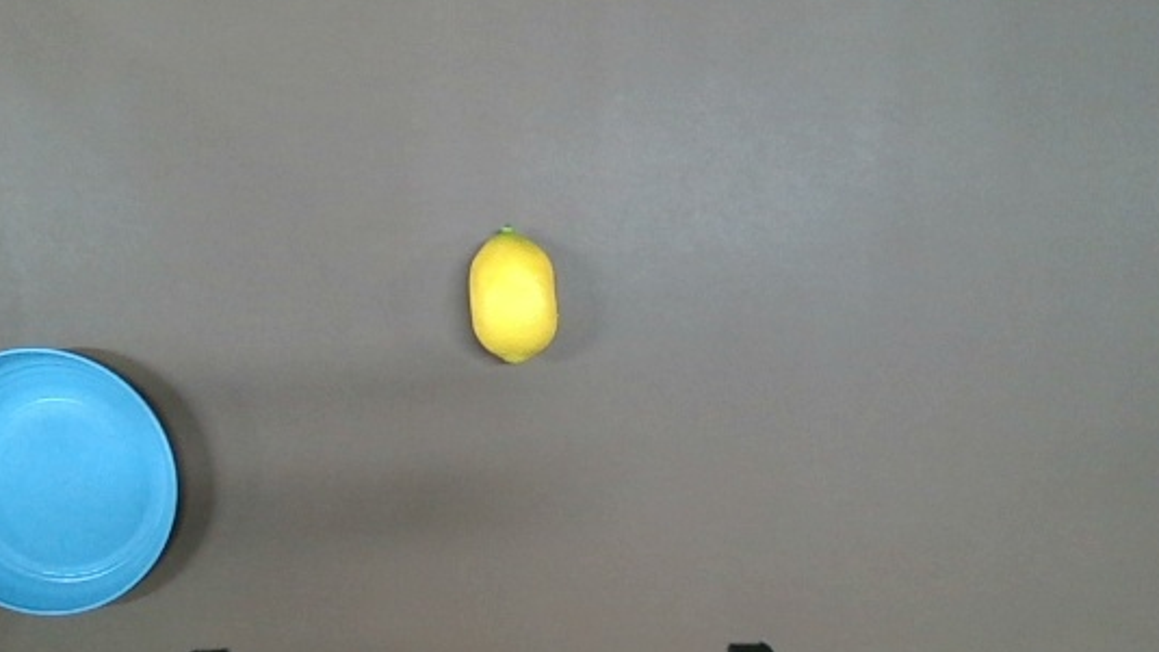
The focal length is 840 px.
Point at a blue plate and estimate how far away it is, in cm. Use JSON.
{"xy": [40, 458], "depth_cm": 62.1}
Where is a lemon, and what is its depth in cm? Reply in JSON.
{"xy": [512, 271], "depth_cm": 54.9}
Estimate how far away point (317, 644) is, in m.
0.642
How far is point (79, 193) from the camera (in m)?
0.611
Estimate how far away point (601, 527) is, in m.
0.626
